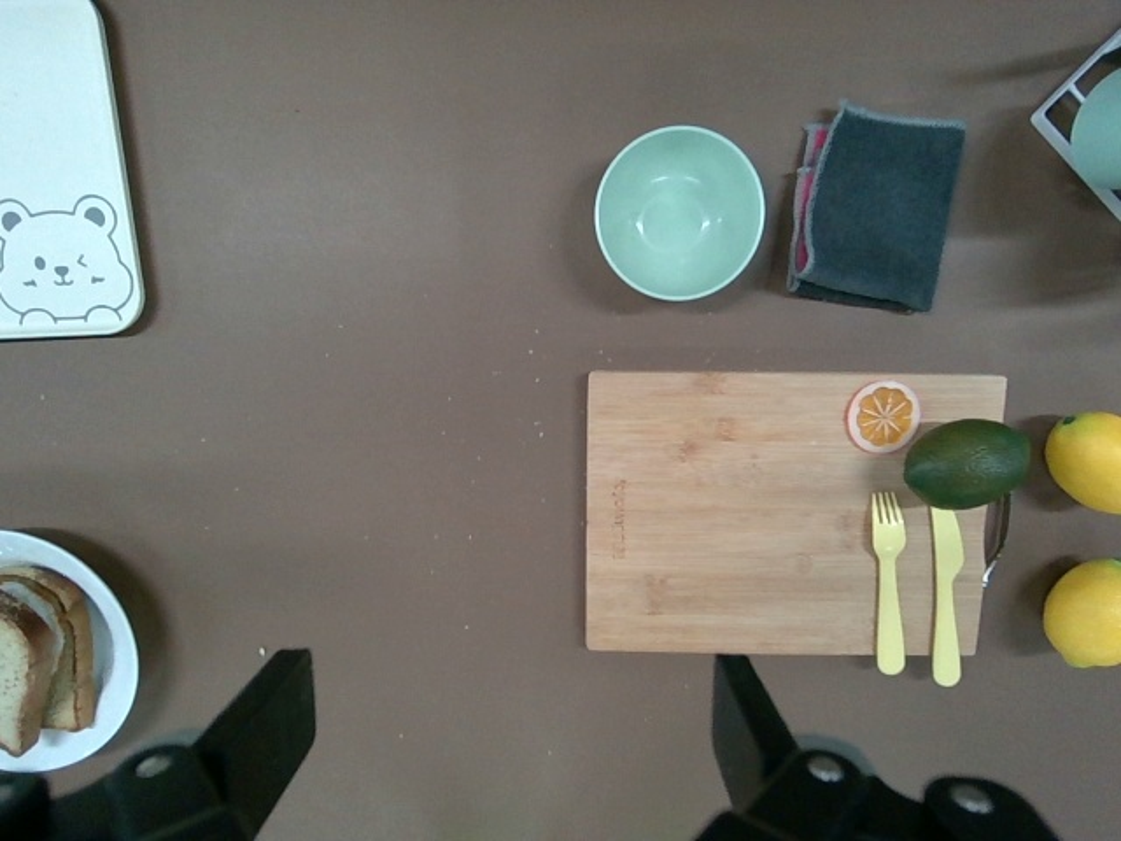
Operator: To tow the wooden cutting board seen at 729,480 further from the centre of the photo, which side of it should the rope be tied to, left or right?
Robot: Right
Operator: If a reach ended at the bread seen at 28,649 instead of the orange slice seen at 881,419, which way must the arm go to fix it, right or left?
Robot: Right
Operator: If the two objects switched spots, which would shift left in the camera's view, the bread seen at 28,649 or the orange slice seen at 881,419?
Robot: The orange slice
